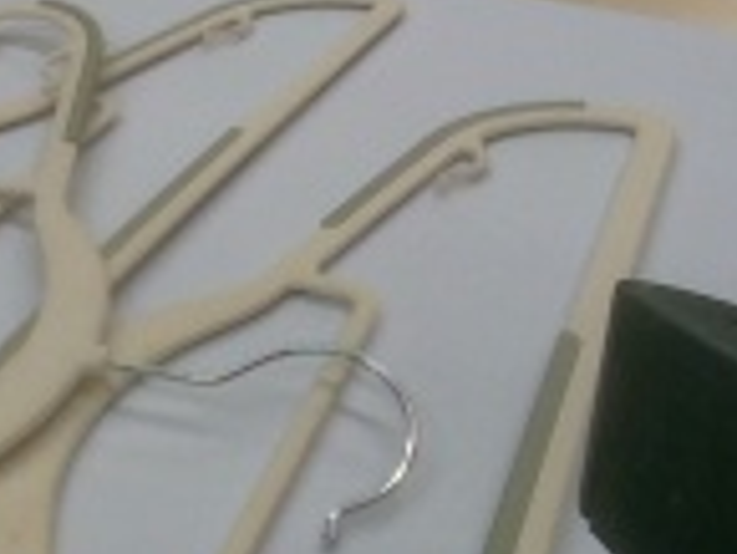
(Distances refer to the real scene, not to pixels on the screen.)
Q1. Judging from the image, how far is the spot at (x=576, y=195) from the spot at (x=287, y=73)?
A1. 4.9 in

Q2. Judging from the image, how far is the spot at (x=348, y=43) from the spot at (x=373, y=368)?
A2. 7.6 in

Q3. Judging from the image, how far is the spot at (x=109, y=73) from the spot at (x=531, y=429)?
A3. 9.0 in

